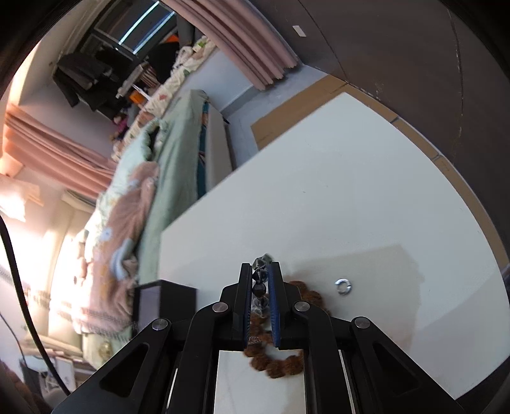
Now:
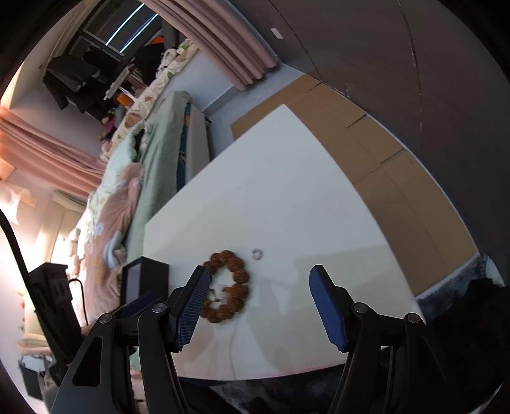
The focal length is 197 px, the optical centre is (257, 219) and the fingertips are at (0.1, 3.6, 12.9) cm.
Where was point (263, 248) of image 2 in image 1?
[352, 279]
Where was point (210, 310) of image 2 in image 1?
[267, 358]
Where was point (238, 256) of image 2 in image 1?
[315, 290]
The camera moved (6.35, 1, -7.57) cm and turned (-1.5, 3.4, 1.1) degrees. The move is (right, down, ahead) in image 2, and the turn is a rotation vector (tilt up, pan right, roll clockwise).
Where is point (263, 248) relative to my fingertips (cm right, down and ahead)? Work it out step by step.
Match in image 1: (352, 279)
Lens distortion: too large to triangulate
Estimated depth ≈ 22.2 cm
Right of the camera ≈ 0.6 cm
Down from the camera ≈ 3.4 cm
From the fingertips = (right, down, depth) - fingertips = (0.6, 3.4, 22.2) - (0.1, 3.6, 12.9) = (0.5, -0.2, 9.3) cm
Would closing now pinch that exact spot? no
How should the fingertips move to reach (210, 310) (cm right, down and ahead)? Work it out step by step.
Match in image 1: (267, 358)
Lens distortion: too large to triangulate
Estimated depth ≈ 22.2 cm
Right of the camera ≈ -5.9 cm
Down from the camera ≈ 11.3 cm
From the fingertips = (right, down, depth) - fingertips = (-5.9, 11.3, 22.2) - (0.1, 3.6, 12.9) = (-6.0, 7.7, 9.3) cm
Would closing now pinch that exact spot? no
